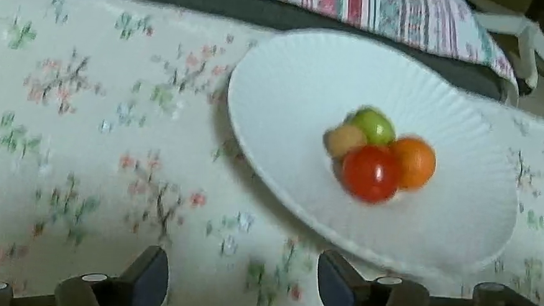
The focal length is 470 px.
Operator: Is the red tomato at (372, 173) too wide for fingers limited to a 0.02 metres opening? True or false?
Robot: true
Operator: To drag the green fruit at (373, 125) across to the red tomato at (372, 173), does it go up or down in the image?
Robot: down
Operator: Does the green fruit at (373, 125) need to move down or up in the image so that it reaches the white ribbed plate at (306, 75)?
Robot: up
